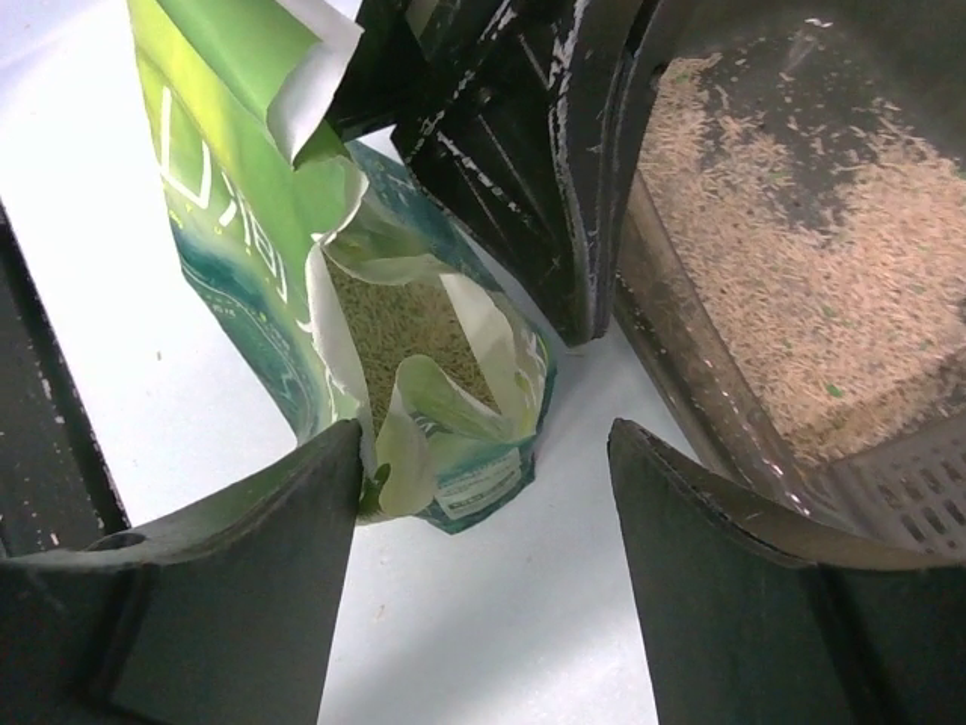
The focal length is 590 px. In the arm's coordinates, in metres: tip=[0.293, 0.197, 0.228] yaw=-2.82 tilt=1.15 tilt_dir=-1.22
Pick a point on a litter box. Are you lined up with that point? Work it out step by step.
Litter box: pixel (793, 265)
Going straight down, the gripper lands at: (513, 481)
Gap right in the picture: about 0.172 m
Gap up in the picture: about 0.128 m
Picture right, in the arm's axes = (cos(yaw), sin(yaw)) = (cos(-2.82), sin(-2.82)) = (-0.949, -0.316)
Picture up, in the arm's axes = (-sin(yaw), cos(yaw)) = (0.316, -0.949)
Move = gap right * picture right + gap up * picture up = 0.172 * (-0.949, -0.316) + 0.128 * (0.316, -0.949) = (-0.123, -0.176) m
Goal = tip + move = (0.293, 0.197) + (-0.123, -0.176) = (0.170, 0.021) m
Length of the move = sqrt((-0.123)^2 + (-0.176)^2) = 0.215 m
Lined up (within 0.02 m)? 0.215 >= 0.02, so no
